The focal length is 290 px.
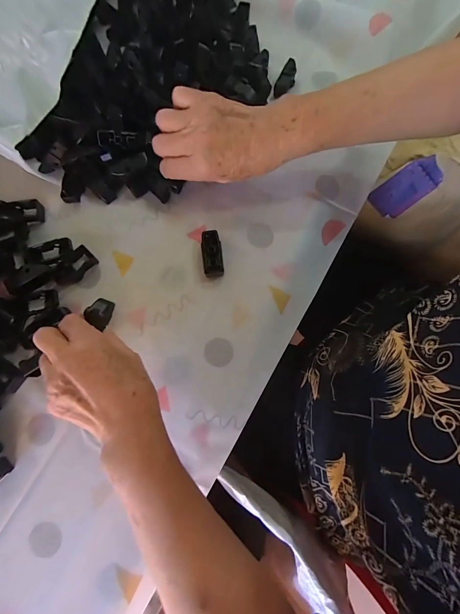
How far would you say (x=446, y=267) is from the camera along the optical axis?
0.406m

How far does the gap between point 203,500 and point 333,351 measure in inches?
8.66

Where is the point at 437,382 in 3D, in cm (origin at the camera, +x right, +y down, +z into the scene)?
(16.4, 6.0, 22.9)

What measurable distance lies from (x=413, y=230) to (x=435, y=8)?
294 millimetres

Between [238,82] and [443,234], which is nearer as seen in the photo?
[238,82]

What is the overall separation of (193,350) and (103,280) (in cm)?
13.6

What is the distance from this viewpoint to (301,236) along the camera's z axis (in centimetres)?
34.4

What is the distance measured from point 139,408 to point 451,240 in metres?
0.429

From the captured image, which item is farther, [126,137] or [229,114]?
[126,137]

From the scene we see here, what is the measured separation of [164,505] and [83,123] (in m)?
0.400

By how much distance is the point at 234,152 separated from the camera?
28.3cm

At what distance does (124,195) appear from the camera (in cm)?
36.0

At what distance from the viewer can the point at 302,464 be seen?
1.187 ft

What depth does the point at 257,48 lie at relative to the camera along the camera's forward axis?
0.377m

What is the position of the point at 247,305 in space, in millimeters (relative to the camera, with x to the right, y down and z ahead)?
(21, -1, 336)

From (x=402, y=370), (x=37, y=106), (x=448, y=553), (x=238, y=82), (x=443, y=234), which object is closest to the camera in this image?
(x=448, y=553)

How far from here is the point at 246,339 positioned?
0.328 meters

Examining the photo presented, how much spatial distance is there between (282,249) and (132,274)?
0.585 feet

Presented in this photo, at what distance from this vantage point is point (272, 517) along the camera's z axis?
0.342m

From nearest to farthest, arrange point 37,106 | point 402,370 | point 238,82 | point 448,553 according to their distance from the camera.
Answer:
point 448,553 → point 402,370 → point 37,106 → point 238,82

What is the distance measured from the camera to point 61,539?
0.285 metres

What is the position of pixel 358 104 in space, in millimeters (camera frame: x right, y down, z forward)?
(115, -182, 260)

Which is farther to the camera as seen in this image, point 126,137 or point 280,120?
point 126,137
